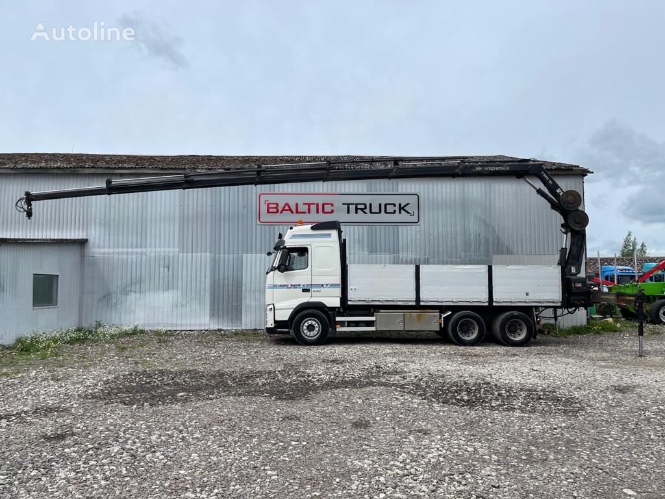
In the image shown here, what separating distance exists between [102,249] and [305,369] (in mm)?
10196

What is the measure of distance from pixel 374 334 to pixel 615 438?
9455mm

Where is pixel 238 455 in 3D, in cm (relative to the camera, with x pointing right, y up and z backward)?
(-95, -209, -477)

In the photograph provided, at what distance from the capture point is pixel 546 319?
15062 mm

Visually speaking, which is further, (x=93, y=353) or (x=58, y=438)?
(x=93, y=353)

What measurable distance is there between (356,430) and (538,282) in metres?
8.80

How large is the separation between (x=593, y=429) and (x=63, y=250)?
1484 cm

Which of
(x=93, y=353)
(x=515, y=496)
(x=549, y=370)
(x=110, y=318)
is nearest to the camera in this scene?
(x=515, y=496)

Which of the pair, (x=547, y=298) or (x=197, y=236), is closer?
(x=547, y=298)

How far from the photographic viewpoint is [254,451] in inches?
193

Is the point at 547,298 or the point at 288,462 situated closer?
the point at 288,462

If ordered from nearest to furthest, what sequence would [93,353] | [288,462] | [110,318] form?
[288,462]
[93,353]
[110,318]

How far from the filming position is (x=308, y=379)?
812 cm

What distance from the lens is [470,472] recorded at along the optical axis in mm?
4395

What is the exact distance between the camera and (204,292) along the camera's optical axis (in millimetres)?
15836

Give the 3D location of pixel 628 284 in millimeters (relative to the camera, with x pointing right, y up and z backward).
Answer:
(11524, -1379, -18344)

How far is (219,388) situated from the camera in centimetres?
760

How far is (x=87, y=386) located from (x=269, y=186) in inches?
384

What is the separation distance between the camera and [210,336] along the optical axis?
1475cm

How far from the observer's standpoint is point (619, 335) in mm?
14672

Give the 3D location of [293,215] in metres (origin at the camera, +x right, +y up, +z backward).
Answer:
(-1.33, 1.17, -16.19)

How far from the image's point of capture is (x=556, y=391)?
23.8 feet

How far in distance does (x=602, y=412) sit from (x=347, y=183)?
11465mm
